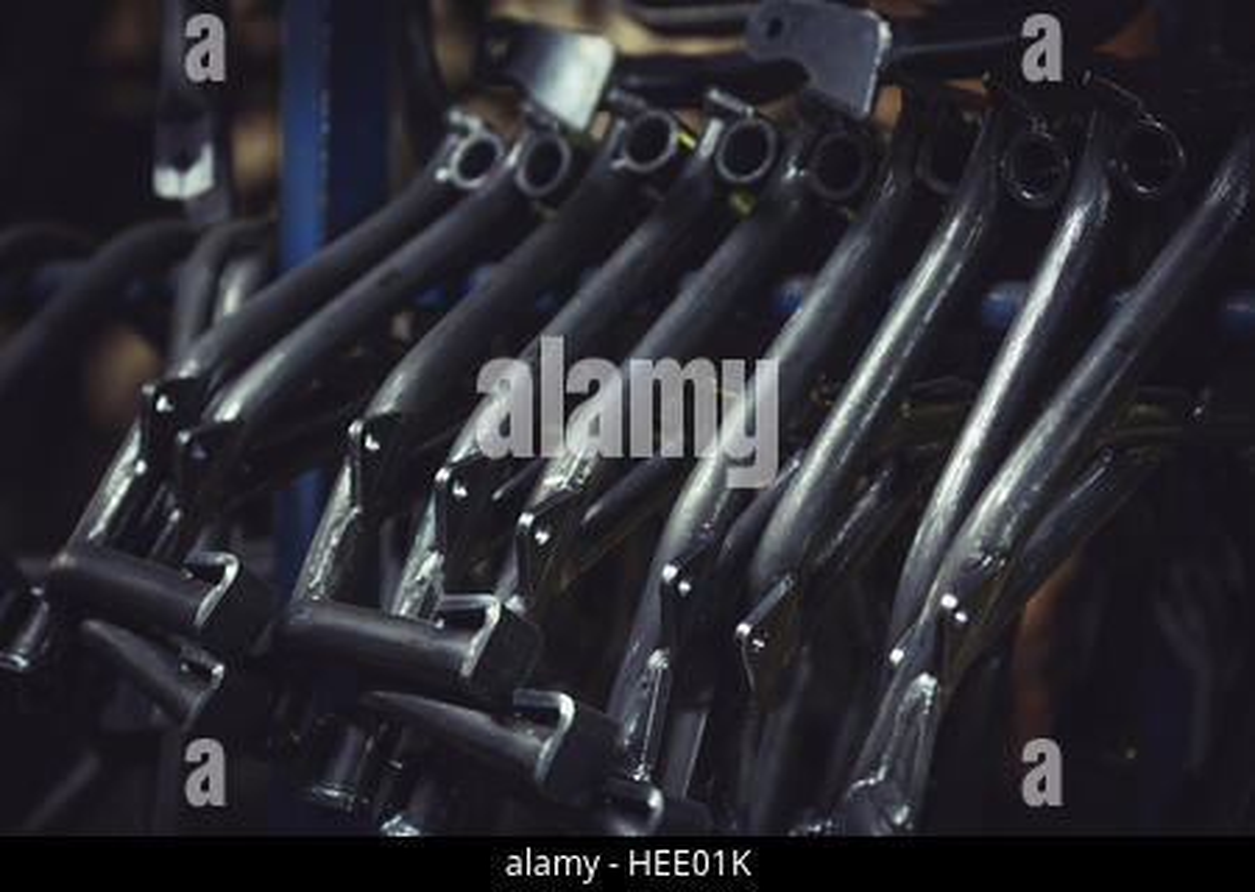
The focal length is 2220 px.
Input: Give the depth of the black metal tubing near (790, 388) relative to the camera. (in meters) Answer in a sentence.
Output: From the lens, the black metal tubing near (790, 388) is about 1.35m away.
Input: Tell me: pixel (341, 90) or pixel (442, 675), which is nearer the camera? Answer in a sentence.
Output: Weighing pixel (341, 90) against pixel (442, 675) for camera distance, the nearer is pixel (442, 675).
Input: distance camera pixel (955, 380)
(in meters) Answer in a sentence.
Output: Relative to the camera, pixel (955, 380) sits at a depth of 1.40m.
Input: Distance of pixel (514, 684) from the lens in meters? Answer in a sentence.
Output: Measured from the camera, pixel (514, 684) is 1.22m away.
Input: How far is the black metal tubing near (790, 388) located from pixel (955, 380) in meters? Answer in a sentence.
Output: The 3D distance between the black metal tubing near (790, 388) and pixel (955, 380) comes to 0.12m.
